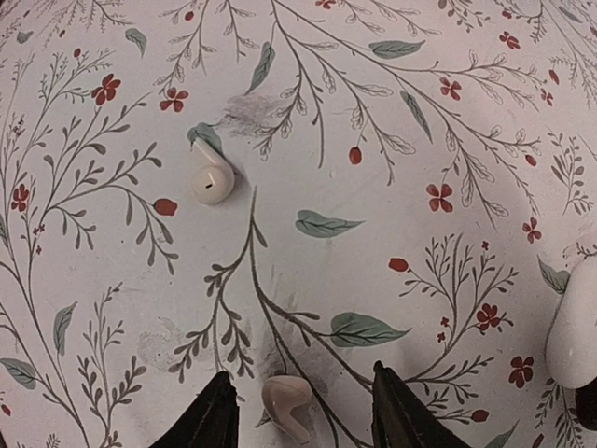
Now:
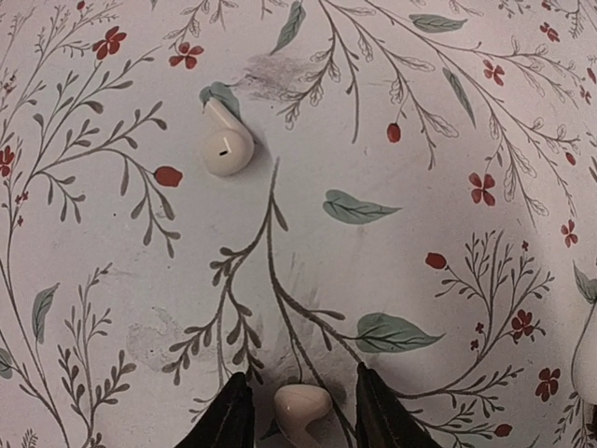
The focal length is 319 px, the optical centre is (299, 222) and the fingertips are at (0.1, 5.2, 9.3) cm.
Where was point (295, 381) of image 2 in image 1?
[281, 374]
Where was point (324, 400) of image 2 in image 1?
[304, 389]
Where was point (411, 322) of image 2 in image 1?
[379, 319]
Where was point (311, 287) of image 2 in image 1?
[289, 293]
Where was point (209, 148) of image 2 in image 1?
[197, 182]
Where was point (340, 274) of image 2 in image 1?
[313, 281]
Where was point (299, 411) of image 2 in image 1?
[284, 399]
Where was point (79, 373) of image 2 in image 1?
[97, 379]
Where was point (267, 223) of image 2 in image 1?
[249, 241]
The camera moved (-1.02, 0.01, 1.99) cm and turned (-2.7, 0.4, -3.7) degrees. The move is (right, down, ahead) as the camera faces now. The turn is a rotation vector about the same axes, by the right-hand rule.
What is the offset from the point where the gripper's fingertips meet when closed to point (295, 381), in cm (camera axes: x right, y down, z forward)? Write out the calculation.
Same point in image 1: (281, 374)
Lens distortion: noticeable, but triangulation still works here
With the camera's turn undone = (281, 374) rotated by (2.7, -0.4, 3.7) degrees = (270, 355)
Disparity in y = 355 - 381 = -26 px
Pixels from centre = 355 - 222 = 133 px
Depth = (focal length · move down - pixels from centre · move ahead) / disparity = (319 · 0.01 - 133 · 1.99) / (-26) = (3.19 - 264.67) / (-26) = -261.48 / (-26) = 10.1 cm
Right of the camera ≈ -0.1 cm
Down from the camera ≈ 5.5 cm
Offset = (right, down, depth) - fingertips = (-0.1, 5.5, 10.1) - (0.1, 5.2, 9.3) = (-0.2, 0.3, 0.8) cm
Between the fingers? maybe
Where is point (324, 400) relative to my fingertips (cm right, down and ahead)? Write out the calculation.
Same point in image 1: (304, 389)
Lens distortion: too large to triangulate
Depth ≈ 9.0 cm
Right of the camera ≈ 0.8 cm
Down from the camera ≈ 5.7 cm
Offset = (right, down, depth) - fingertips = (0.8, 5.7, 9.0) - (0.1, 5.2, 9.3) = (0.7, 0.5, -0.3) cm
Between the fingers? yes
